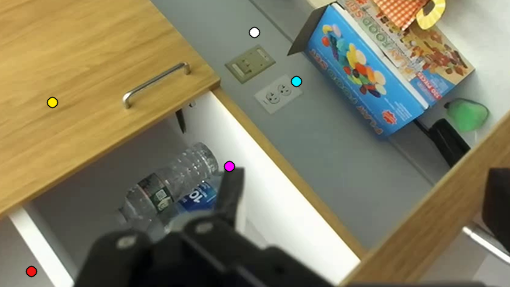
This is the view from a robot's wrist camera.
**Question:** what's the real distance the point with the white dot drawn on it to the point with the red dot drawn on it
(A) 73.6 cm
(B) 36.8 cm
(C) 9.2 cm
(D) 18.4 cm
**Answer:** A

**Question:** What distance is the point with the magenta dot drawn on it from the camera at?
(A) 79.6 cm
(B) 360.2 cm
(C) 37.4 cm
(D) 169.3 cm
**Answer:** A

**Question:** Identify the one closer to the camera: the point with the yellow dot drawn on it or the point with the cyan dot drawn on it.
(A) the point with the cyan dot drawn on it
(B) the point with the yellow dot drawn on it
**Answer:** B

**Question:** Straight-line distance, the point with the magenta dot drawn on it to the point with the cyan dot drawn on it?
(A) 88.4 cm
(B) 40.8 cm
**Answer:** B

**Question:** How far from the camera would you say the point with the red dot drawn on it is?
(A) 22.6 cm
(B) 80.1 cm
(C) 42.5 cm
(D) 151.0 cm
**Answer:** B

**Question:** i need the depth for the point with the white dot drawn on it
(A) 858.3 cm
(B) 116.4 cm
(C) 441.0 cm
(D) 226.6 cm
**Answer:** B

